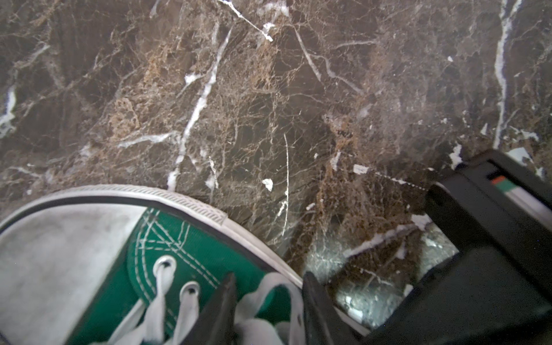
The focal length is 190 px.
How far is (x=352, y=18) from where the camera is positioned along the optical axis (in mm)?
158

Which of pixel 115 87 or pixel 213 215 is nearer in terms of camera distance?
pixel 213 215

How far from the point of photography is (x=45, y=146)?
126 millimetres

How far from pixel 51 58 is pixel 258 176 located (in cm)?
16.2

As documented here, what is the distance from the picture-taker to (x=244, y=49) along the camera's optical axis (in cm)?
14.6

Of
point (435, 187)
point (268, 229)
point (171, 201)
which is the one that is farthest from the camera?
point (268, 229)

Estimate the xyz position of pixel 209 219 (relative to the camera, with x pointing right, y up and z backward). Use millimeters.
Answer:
(-33, -25, -108)

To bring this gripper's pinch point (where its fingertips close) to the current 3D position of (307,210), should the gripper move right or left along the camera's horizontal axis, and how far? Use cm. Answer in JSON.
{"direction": "right", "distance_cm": 2.8}

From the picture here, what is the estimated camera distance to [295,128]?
14.2 centimetres

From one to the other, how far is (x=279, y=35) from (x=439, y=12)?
143 millimetres

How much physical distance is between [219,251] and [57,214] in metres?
0.073

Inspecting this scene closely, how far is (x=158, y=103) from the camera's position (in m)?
0.135

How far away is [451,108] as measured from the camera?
0.155m

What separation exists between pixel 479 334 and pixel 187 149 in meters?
0.157

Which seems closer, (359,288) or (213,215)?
(213,215)

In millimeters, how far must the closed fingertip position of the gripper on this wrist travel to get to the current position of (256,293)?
8

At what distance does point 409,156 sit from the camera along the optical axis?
147mm

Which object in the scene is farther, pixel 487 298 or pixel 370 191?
pixel 370 191

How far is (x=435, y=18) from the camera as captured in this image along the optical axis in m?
0.165

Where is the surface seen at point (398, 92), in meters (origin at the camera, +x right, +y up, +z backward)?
(0.103, 0.059, -0.153)

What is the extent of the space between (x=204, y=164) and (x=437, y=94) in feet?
0.623

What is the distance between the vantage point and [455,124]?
0.504 ft

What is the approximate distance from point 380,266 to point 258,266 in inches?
3.56

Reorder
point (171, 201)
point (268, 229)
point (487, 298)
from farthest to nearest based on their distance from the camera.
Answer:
point (268, 229), point (171, 201), point (487, 298)

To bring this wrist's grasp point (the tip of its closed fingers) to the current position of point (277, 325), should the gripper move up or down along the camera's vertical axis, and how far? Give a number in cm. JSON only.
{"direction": "down", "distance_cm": 1.8}

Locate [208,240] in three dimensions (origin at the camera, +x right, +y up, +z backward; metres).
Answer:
(-0.031, -0.033, -0.101)

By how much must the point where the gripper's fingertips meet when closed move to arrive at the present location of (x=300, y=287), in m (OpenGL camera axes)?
(0.018, -0.007, -0.011)
